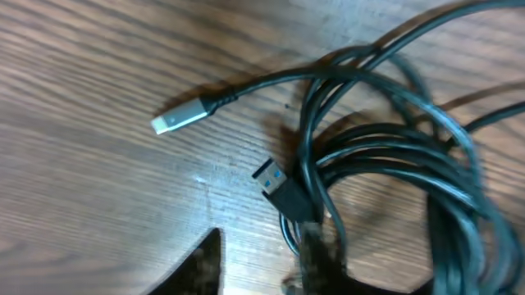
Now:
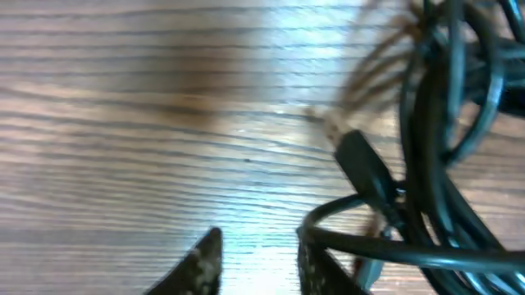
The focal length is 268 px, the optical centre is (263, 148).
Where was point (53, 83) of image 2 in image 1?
out of view
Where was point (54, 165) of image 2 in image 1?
[91, 60]
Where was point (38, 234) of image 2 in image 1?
[60, 127]
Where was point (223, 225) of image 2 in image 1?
[242, 165]
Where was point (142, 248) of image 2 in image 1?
[157, 168]
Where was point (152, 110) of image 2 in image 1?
[207, 27]
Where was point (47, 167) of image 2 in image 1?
[84, 60]
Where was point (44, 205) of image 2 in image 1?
[72, 98]
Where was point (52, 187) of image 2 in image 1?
[85, 82]
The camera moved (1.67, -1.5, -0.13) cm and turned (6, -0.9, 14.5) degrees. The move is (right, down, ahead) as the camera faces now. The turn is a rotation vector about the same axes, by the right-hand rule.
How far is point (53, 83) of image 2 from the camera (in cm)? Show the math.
Match in image 1: out of view, so can't triangulate
Estimated depth: about 11.1 cm
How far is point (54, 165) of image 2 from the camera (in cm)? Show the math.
Match in image 1: (91, 60)
Lens distortion: small
With the camera's turn undone = (91, 60) rotated by (-6, 0.9, -14.5) degrees = (88, 134)
Parallax in x = 88 - 54 = 34 px
Pixels from centre = 88 - 263 = -175 px
Depth = (focal length * move right - pixels from centre * move ahead) / parallax = (268 * 1.67 - (-175) * (-0.13)) / 34 = (447.56 - 22.75) / 34 = 424.81 / 34 = 12.5 cm
